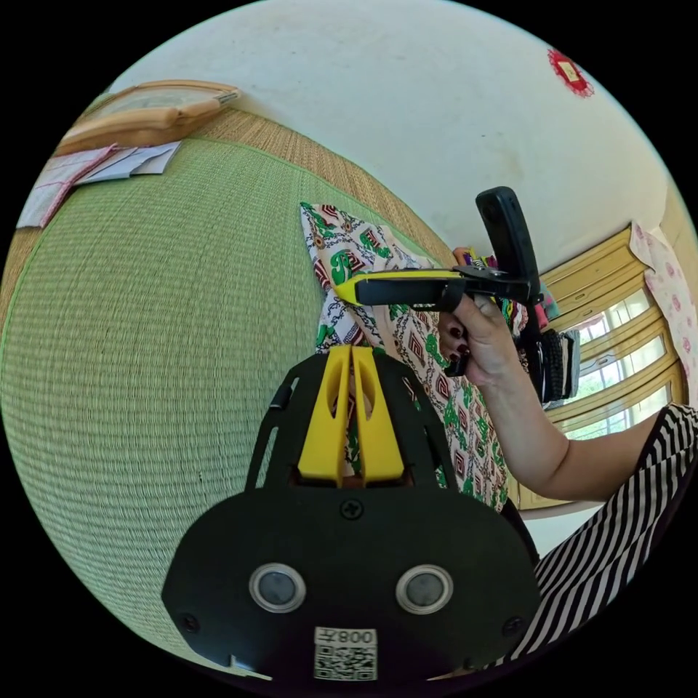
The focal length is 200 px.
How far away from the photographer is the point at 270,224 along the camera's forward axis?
25.6 centimetres

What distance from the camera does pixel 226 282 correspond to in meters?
0.191

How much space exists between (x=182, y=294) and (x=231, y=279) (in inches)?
2.28

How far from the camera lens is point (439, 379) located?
428 mm

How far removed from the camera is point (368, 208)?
19.95 inches

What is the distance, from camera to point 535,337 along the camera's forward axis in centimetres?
123.5

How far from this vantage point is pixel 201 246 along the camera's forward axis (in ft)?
0.579

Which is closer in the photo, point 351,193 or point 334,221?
point 334,221

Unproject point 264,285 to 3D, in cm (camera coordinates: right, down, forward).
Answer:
(-10.7, -8.4, 22.4)

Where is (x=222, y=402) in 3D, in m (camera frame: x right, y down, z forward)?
(-0.118, 0.042, 0.158)

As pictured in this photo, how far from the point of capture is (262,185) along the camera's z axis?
0.268 metres

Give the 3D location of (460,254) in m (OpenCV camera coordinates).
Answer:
(0.689, -0.651, 1.117)

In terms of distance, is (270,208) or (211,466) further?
(270,208)

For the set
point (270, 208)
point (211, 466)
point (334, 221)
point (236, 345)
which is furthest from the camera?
point (334, 221)

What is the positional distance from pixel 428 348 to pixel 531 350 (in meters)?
1.476

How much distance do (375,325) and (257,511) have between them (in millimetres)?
303

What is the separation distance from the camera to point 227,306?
186 mm

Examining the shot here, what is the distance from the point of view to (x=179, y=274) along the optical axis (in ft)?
0.508

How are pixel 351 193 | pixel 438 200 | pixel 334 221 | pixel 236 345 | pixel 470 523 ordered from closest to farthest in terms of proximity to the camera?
1. pixel 470 523
2. pixel 236 345
3. pixel 334 221
4. pixel 351 193
5. pixel 438 200

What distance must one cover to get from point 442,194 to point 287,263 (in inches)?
39.11

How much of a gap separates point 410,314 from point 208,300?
1.230 ft

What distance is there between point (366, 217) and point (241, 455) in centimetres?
57.5

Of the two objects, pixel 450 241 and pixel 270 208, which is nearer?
pixel 270 208
